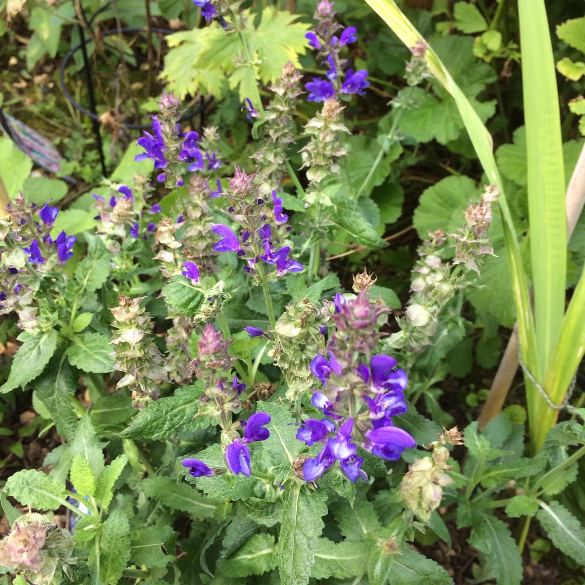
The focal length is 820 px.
- Jaw opening for the purple flower at <388, 442>? Reply in plain English.
- The purple flower at <388, 442> is roughly 1.9 cm across.
- How wide is the clump of spent blooms at <136, 352> where the fingers would close on it? Reply in plain English.
- The span of the clump of spent blooms at <136, 352> from edge to edge is 3.0 cm.
- teleop here, will the green leaf at <59, 394> fit between the pads at 1 cm open? Write 1 for yes and 0 for no.
- 0
